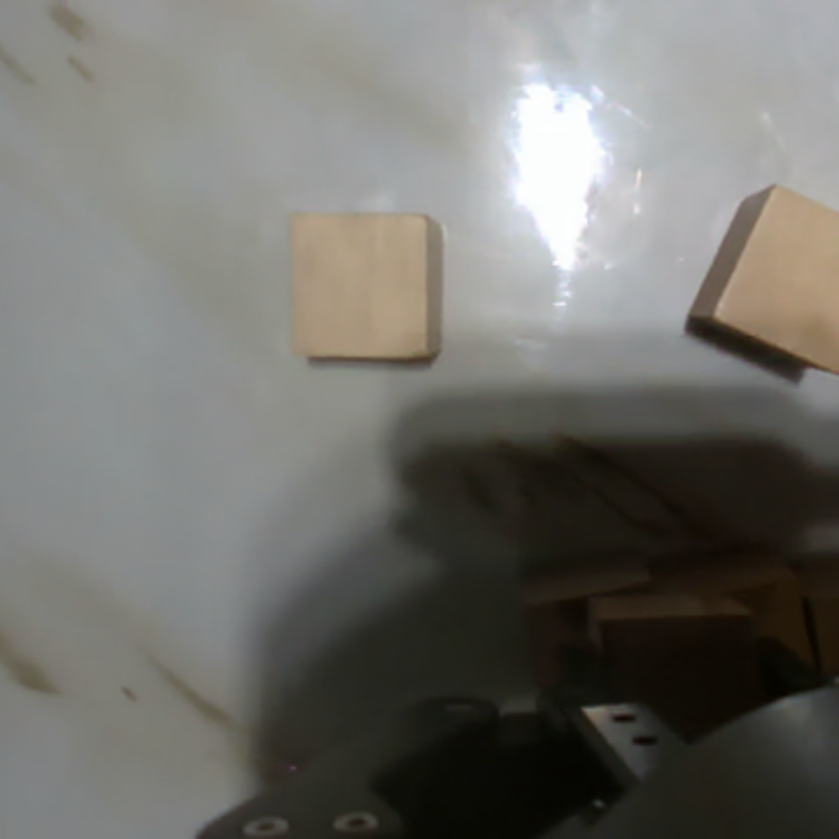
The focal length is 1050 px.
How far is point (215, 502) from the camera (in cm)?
25.7
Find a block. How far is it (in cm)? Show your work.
Position in the image: (805, 264)
Edges: (769, 343), (828, 209)
Size in the image = sqrt((828 - 769)^2 + (343 - 209)^2) = 146 px
Real size: about 3.0 cm
Depth = focal length * real size / size in the image = 1050 * 3.0 / 146 = 21.6 cm
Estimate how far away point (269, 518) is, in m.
0.257
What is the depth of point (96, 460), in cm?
25.6
